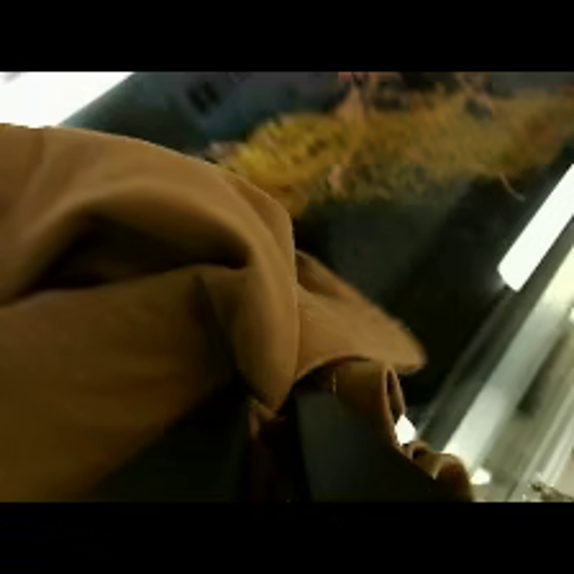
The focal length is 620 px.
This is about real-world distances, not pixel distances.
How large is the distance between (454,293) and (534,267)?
0.364 ft

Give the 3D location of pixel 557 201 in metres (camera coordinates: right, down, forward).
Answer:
(0.280, -0.093, 0.595)

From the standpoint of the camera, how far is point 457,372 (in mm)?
520

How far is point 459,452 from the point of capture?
0.506m

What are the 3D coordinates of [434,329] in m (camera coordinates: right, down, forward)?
(0.137, 0.027, 0.506)

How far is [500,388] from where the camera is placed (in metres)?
0.537

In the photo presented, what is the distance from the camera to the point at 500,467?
533 mm

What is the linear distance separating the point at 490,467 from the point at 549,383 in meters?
0.109

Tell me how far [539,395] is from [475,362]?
85 millimetres

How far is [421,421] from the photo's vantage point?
498 millimetres

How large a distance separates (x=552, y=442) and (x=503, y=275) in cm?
15.7

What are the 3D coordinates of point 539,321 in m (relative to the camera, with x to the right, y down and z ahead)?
(0.253, 0.023, 0.571)

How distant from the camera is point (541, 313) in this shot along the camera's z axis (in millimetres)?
574

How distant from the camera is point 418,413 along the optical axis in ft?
1.630

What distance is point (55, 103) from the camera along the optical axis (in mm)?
353

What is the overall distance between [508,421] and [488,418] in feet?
0.091

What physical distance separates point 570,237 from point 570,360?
0.121 m

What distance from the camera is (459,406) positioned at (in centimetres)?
51.7
